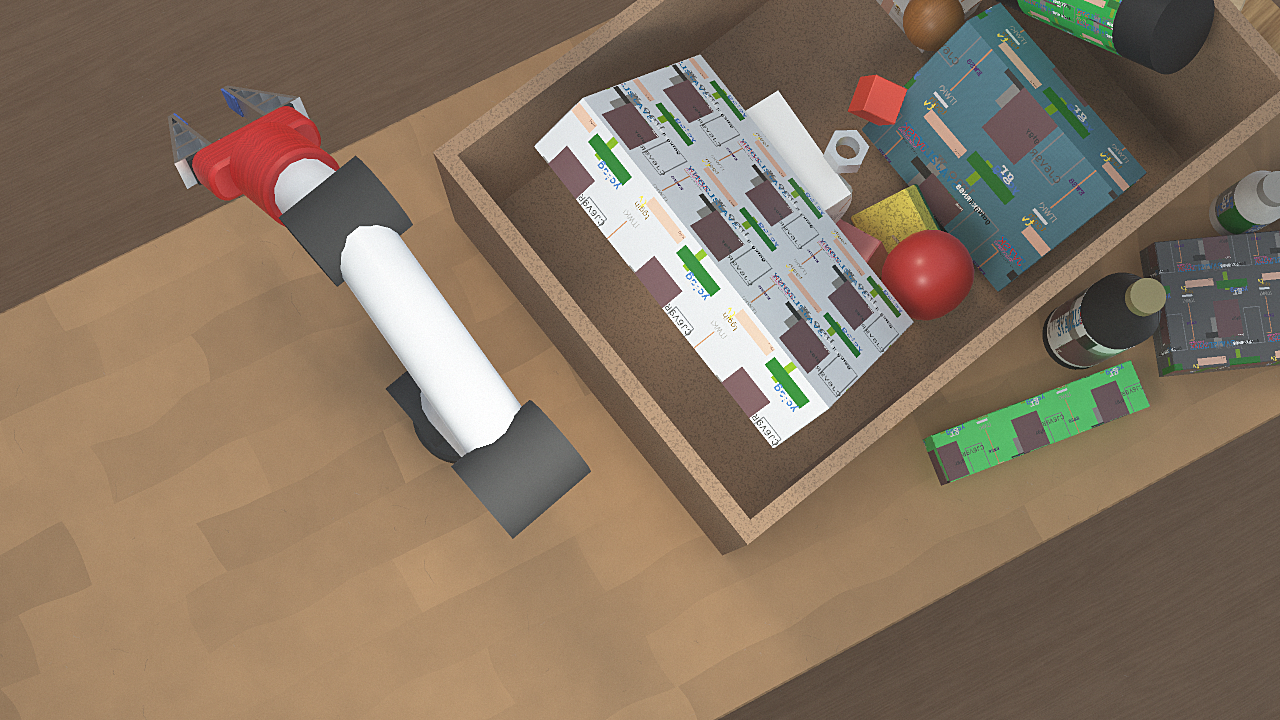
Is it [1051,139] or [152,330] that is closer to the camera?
[1051,139]

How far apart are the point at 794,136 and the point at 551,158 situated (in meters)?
0.26

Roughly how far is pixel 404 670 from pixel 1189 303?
2.604 ft

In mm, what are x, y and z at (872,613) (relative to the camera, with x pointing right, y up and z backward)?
(213, -232, -1421)

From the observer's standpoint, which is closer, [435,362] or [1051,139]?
[435,362]

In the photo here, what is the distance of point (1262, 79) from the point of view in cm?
130.2

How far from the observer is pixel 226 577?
1404 mm

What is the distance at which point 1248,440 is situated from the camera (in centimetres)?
208.1

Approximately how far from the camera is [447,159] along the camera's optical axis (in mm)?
1245

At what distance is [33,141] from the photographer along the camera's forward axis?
2.08 m

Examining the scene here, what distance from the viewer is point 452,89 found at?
211.8 cm

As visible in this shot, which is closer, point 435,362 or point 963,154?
point 435,362

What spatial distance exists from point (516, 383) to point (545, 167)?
206mm

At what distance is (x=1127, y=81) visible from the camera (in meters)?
1.49

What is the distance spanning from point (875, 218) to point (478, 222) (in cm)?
37.0

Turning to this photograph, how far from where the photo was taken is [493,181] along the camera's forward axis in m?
1.38

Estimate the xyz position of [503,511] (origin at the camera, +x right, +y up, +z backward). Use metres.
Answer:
(-0.088, -0.098, -1.000)
